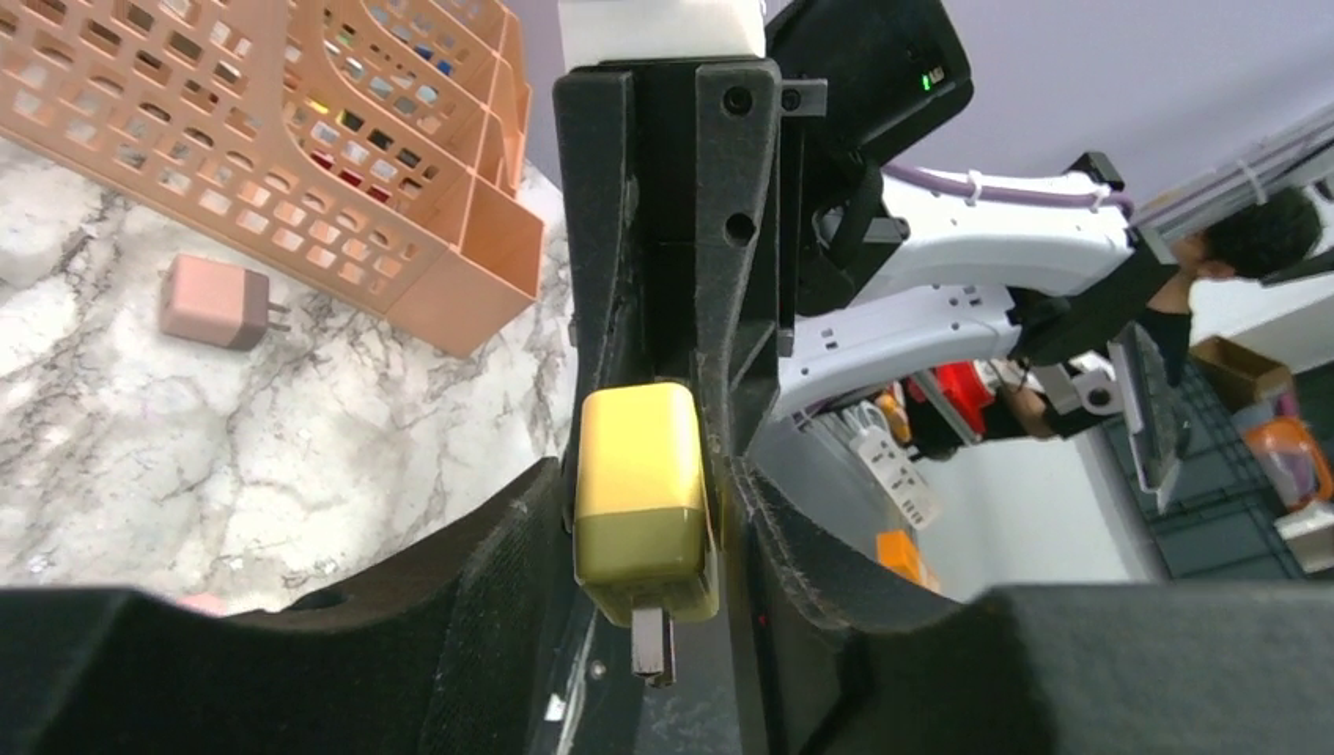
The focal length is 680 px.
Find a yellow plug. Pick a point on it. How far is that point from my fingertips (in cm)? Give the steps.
Where the fingertips would meet: at (639, 471), depth ≈ 14.9 cm
Yellow plug: at (645, 557), depth ≈ 13.1 cm
Forward = object depth − fingertip depth = 13.1 − 14.9 = -1.8 cm
Right of the fingertips ≈ 0.2 cm
Down from the fingertips ≈ 1.5 cm
Straight-line distance = √(forward² + right² + down²) = √((-1.8)² + 0.2² + 1.5²) = 2.4 cm
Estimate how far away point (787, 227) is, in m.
0.213
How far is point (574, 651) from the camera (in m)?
0.465
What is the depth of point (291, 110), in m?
0.429
